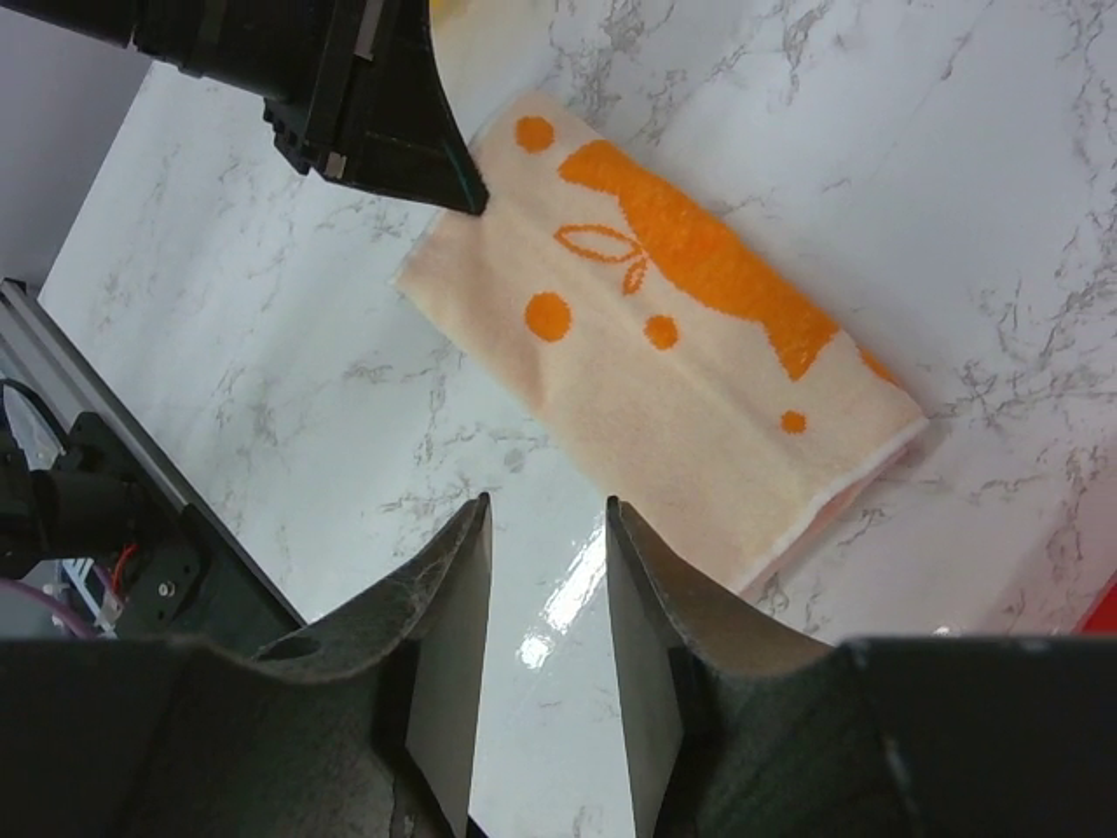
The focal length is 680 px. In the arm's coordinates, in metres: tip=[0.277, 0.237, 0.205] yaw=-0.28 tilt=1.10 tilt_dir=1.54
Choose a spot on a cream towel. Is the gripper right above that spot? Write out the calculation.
Cream towel: pixel (716, 402)
Where the gripper would land: (723, 527)
Gap right in the picture ≈ 0.000 m
Gap up in the picture ≈ 0.056 m
Picture right, in the arm's axes = (cos(yaw), sin(yaw)) = (cos(-0.28), sin(-0.28)) = (0.961, -0.276)
Picture up, in the arm's axes = (-sin(yaw), cos(yaw)) = (0.276, 0.961)
Move = gap right * picture right + gap up * picture up = 0.000 * (0.961, -0.276) + 0.056 * (0.276, 0.961) = (0.015, 0.054) m
Target = tip + move = (0.277, 0.237) + (0.015, 0.054) = (0.292, 0.291) m
Distance to move = sqrt(0.015^2 + 0.054^2) = 0.056 m
Lined up (within 0.02 m)? 0.056 >= 0.02, so no
